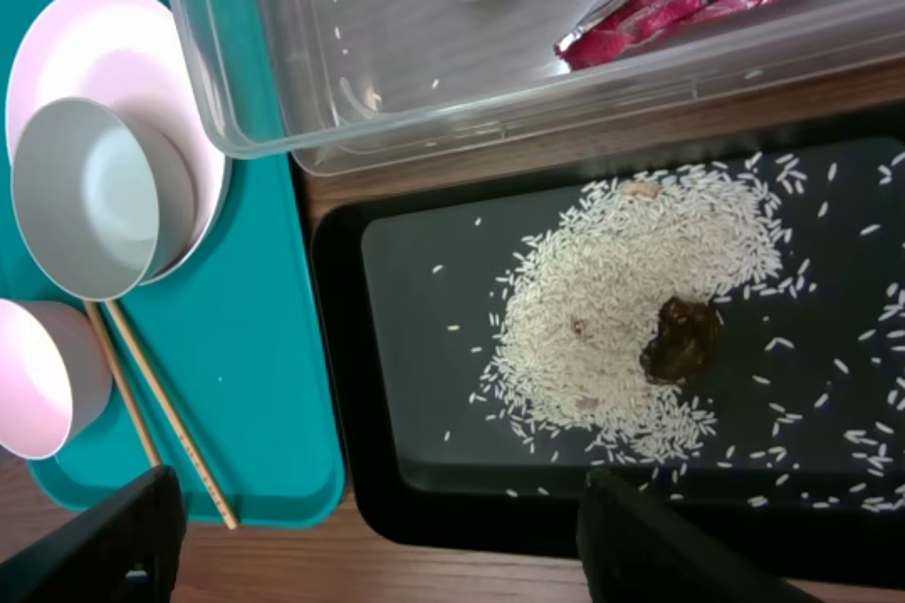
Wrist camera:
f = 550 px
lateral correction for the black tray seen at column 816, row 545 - right by 8in
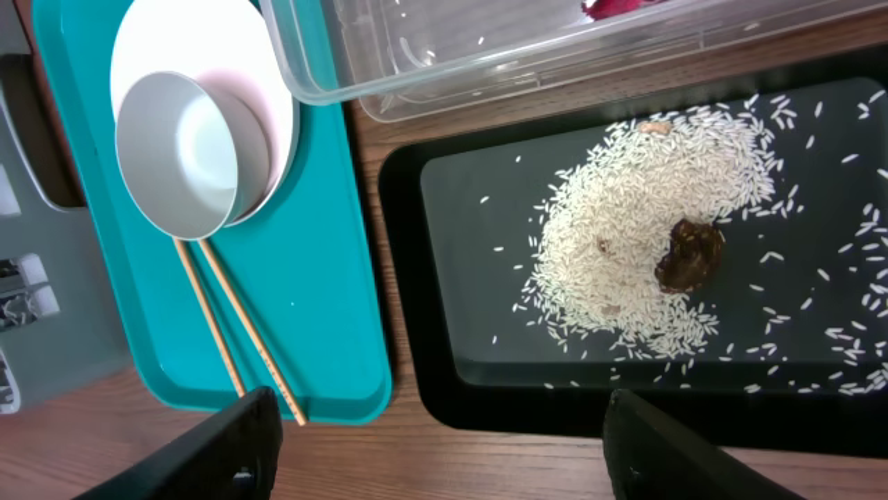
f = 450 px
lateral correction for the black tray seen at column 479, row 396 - right by 1in
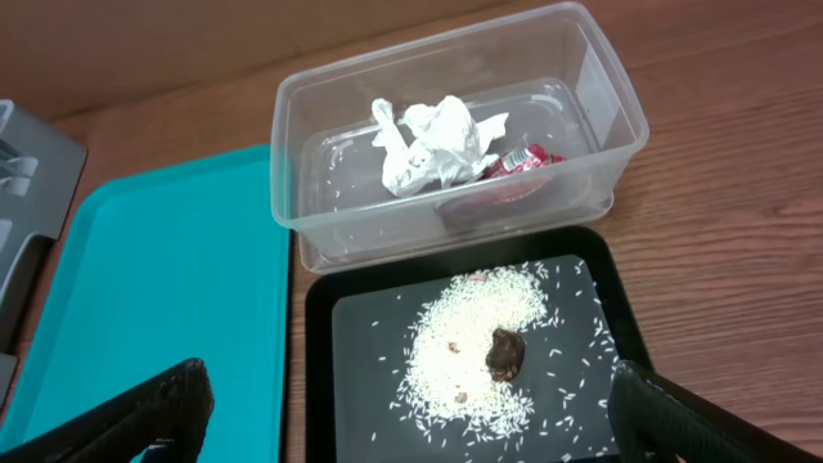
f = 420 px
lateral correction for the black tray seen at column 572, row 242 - right by 6in
